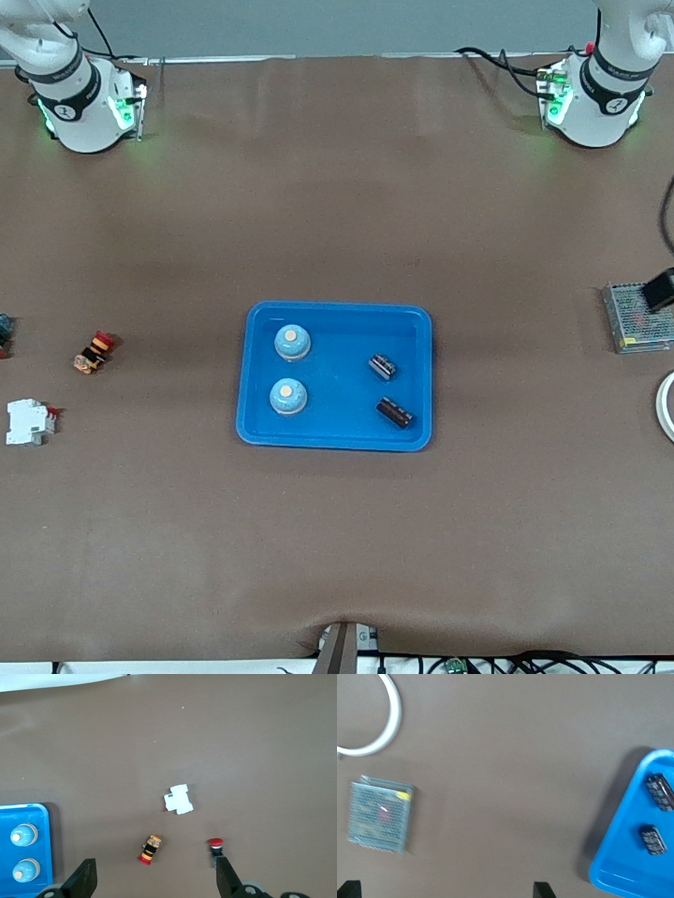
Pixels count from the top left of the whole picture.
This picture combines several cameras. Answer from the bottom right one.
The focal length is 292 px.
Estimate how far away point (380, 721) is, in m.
0.506
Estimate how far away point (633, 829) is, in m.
0.519
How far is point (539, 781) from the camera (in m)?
0.512
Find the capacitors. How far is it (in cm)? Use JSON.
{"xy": [653, 838], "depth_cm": 49.0}
